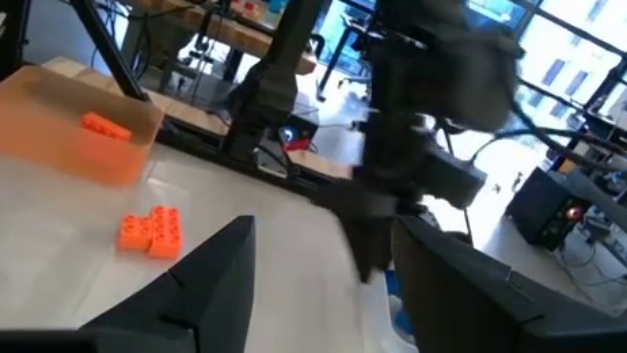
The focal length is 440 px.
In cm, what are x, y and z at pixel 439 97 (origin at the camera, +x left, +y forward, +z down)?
(-9.5, 34.0, -6.1)

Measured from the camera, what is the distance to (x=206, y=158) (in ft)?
2.237

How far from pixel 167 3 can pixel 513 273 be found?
1.664 meters

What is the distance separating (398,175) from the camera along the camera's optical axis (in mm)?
389

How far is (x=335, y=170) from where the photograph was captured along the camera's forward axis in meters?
0.820

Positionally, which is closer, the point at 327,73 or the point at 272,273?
the point at 272,273

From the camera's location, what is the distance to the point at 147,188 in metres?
0.558

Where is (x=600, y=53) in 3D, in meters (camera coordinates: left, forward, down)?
(-2.837, 4.424, -1.218)

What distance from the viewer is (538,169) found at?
3.359 metres

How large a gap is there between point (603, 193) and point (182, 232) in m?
3.410

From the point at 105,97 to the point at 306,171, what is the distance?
33.4 centimetres

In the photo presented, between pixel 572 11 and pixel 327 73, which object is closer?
pixel 327 73

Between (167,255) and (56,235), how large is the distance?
110 millimetres

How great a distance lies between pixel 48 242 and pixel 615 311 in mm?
3249

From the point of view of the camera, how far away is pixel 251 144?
691mm

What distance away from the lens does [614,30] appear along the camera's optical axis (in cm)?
435.7

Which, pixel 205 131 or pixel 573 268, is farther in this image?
pixel 573 268

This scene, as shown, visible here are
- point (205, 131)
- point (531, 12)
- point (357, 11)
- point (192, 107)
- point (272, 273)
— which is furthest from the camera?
point (531, 12)

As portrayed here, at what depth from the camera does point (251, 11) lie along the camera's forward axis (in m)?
1.738

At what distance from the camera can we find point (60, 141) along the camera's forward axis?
1.603 ft

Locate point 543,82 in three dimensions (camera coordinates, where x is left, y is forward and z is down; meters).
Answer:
(-2.338, 4.550, -0.964)

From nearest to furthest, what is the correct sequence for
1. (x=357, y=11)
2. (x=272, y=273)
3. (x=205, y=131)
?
(x=272, y=273) < (x=205, y=131) < (x=357, y=11)

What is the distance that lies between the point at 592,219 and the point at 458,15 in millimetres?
3545
